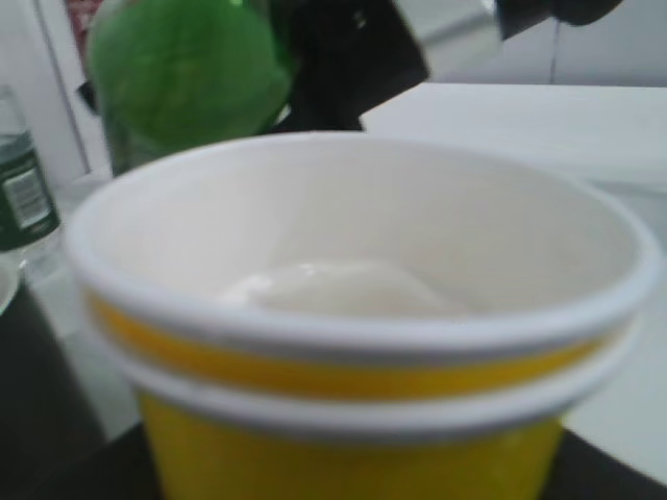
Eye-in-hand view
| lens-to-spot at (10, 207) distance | 12 inches |
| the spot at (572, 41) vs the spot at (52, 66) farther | The spot at (572, 41) |
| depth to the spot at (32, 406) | 6 inches |
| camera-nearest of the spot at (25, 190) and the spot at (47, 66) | The spot at (25, 190) |
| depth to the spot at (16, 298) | 6 inches |
